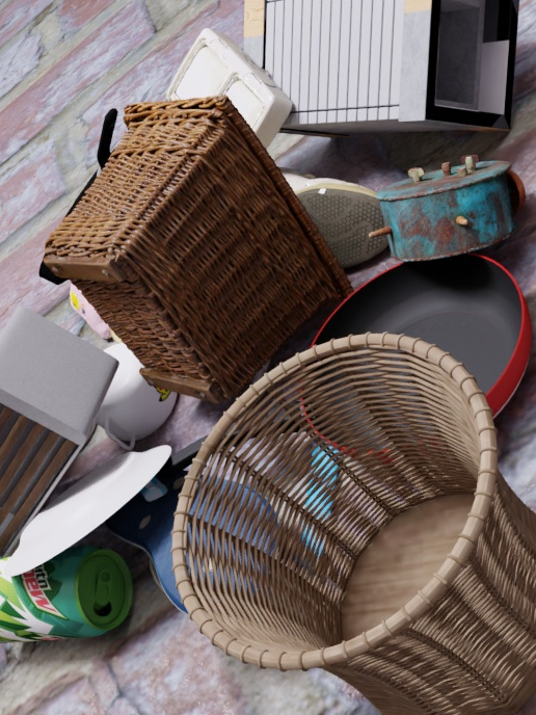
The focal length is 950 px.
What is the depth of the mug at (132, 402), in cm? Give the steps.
Edges: (104, 349), (171, 413)
Actual size across the view: about 9.9 cm
Apparent size = sqrt((171 - 104)^2 + (413 - 349)^2) = 93 px
Depth = focal length * actual size / apparent size = 950 * 9.9 / 93 = 101.1 cm
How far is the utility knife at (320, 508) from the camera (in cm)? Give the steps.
Edges: (328, 447), (309, 552)
Actual size across the view: about 9.2 cm
Apparent size = sqrt((328 - 309)^2 + (552 - 447)^2) = 107 px
Depth = focal length * actual size / apparent size = 950 * 9.2 / 107 = 81.7 cm
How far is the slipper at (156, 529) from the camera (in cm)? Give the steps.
Edges: (266, 499), (171, 603)
Actual size across the view: about 12.7 cm
Apparent size = sqrt((266 - 171)^2 + (603 - 499)^2) = 141 px
Depth = focal length * actual size / apparent size = 950 * 12.7 / 141 = 85.6 cm
